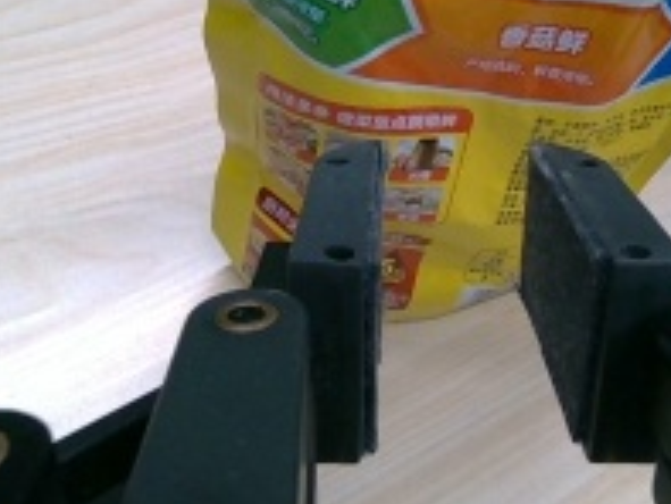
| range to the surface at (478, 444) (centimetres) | 21.9 |
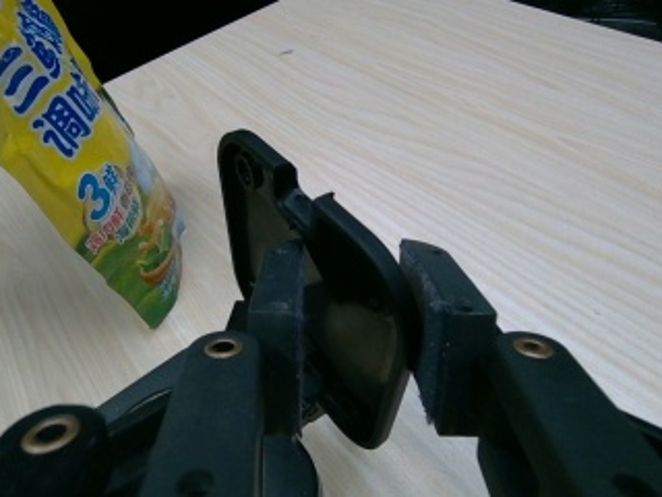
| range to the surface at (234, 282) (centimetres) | 28.0 |
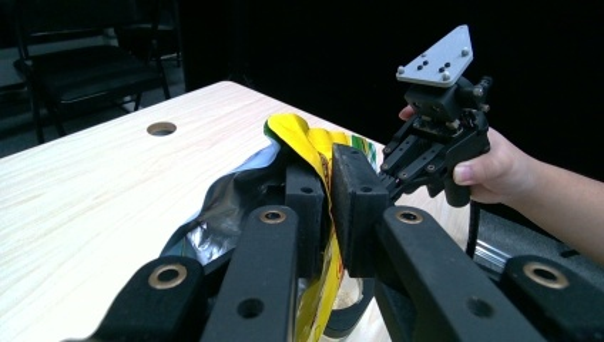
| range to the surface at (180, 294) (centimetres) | 5.5 |
